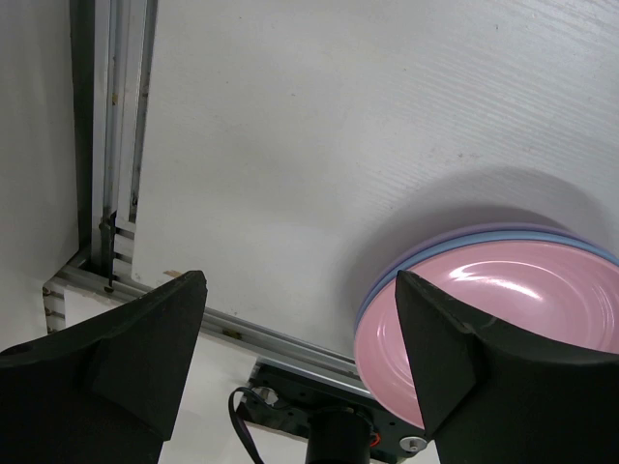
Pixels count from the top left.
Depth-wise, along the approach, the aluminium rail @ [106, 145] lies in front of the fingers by 0.173 m.
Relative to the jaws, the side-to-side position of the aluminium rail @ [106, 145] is 0.163 m left.
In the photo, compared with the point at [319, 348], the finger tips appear higher.
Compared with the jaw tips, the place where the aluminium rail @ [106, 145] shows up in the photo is higher.
